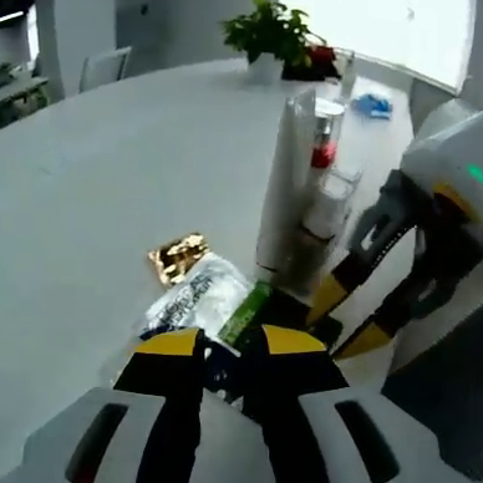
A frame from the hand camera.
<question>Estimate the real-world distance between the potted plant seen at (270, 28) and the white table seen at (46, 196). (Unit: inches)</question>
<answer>Estimated: 36.6 in.</answer>
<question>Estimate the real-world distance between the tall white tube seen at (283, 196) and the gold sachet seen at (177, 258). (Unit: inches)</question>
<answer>Estimated: 5.8 in.</answer>
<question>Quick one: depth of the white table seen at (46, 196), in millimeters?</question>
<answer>I'd estimate 362 mm.</answer>
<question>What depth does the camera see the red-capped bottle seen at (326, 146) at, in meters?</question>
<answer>0.201 m from the camera.</answer>
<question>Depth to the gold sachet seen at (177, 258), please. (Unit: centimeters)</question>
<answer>The depth is 27.7 cm.</answer>
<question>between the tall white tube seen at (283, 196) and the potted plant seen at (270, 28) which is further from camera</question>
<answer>The potted plant is further.</answer>
